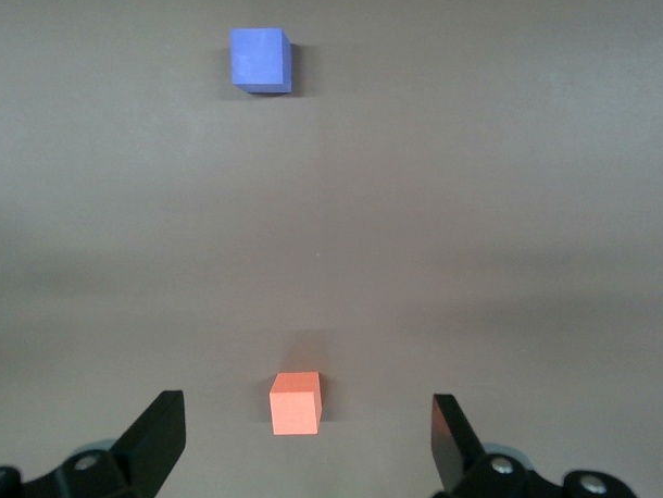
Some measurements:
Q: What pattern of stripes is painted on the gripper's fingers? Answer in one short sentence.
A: The gripper's fingers have no stripes; they are plain black.
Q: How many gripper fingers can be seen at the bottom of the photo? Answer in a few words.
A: Two gripper fingers
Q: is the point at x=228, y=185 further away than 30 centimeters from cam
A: Yes.
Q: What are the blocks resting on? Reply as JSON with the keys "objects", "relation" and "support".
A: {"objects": "blocks", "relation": "on", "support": "plain grey surface"}
